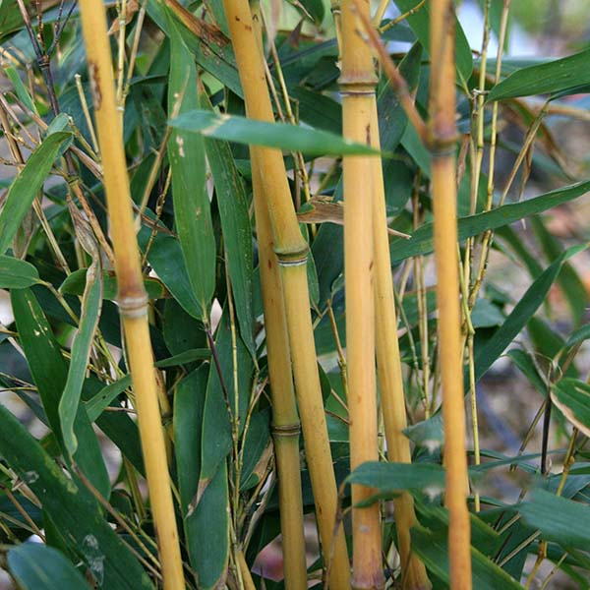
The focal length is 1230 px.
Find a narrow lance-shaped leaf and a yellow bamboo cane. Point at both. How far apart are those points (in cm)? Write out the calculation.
Narrow lance-shaped leaf: pixel (189, 176), depth ≈ 64.3 cm
Yellow bamboo cane: pixel (390, 377), depth ≈ 65.3 cm
Offset across the image ≈ 15.0 cm
Depth offset = 65.3 − 64.3 = 1.0 cm
Distance = √(offset across the image² + depth offset²) = √(15.0² + 1.0²) = 15.0 cm
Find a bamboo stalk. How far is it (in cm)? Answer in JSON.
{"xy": [279, 383], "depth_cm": 69.4}
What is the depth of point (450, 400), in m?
0.534
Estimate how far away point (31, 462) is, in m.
0.647
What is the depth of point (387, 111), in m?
0.766
